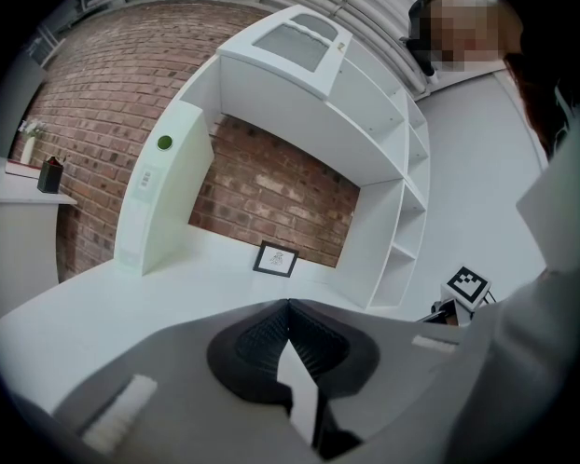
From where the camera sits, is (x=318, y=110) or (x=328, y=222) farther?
(x=328, y=222)

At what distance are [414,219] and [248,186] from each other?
0.818 meters

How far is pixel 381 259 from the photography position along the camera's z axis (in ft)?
1.451

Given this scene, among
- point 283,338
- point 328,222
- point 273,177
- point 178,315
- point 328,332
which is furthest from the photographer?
point 328,222

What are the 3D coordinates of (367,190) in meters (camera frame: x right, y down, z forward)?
(0.369, -0.196, 0.602)

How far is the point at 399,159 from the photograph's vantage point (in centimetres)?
45.4

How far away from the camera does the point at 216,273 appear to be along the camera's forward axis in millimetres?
340

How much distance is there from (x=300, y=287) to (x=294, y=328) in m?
0.402

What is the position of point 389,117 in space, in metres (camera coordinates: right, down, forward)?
(0.473, -0.541, 0.472)

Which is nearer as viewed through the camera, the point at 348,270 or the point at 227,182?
the point at 227,182

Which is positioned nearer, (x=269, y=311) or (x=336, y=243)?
(x=269, y=311)

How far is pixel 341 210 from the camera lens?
72.0 centimetres

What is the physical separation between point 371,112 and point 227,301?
904 millimetres

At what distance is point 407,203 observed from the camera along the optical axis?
0.561 meters

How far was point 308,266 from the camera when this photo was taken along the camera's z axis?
0.588 meters

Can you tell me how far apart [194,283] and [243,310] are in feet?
0.806

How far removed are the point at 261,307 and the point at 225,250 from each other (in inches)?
16.59

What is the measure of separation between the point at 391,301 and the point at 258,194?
2.623 ft

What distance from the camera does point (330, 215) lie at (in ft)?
2.288

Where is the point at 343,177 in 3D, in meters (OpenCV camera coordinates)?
(0.289, -0.294, 0.702)

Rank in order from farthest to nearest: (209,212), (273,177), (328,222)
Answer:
1. (328,222)
2. (273,177)
3. (209,212)

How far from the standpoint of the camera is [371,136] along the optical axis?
2.056ft

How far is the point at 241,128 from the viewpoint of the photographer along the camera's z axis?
1.599ft
